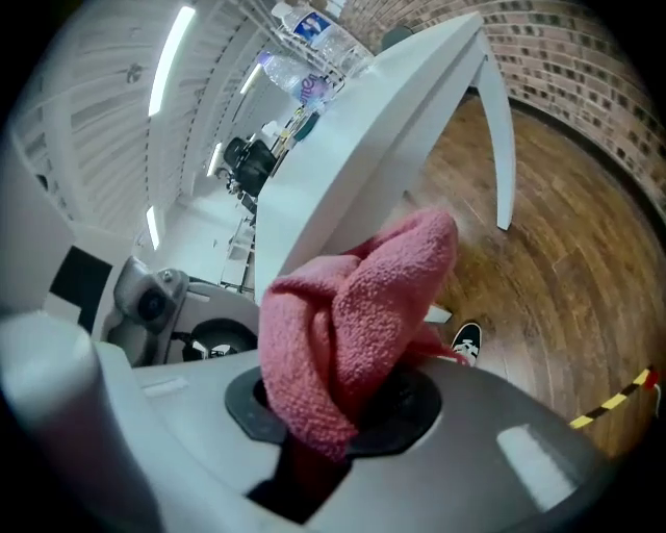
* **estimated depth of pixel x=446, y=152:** 0.80 meters
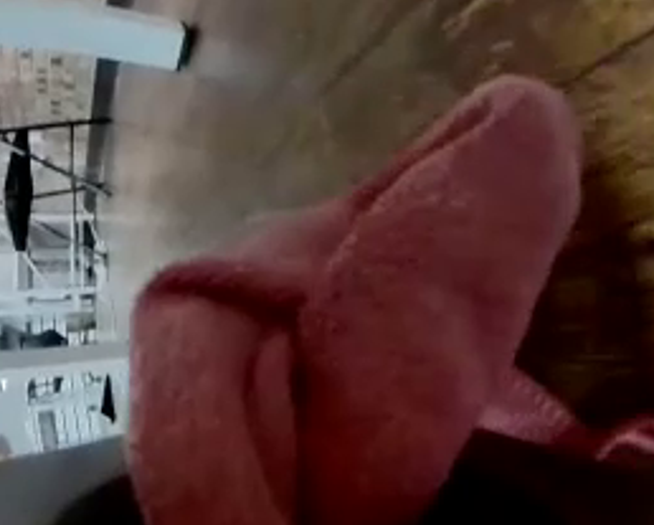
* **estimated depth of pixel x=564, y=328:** 0.10 meters
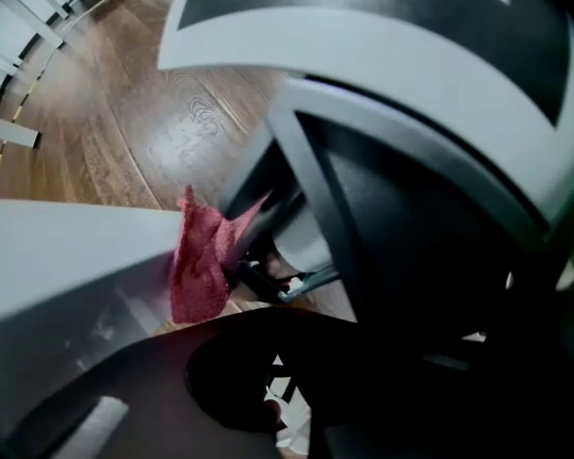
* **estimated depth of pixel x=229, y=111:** 0.21 meters
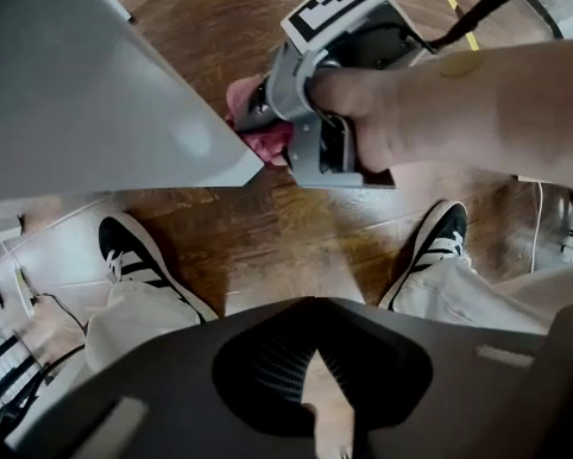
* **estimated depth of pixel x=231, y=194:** 0.29 meters
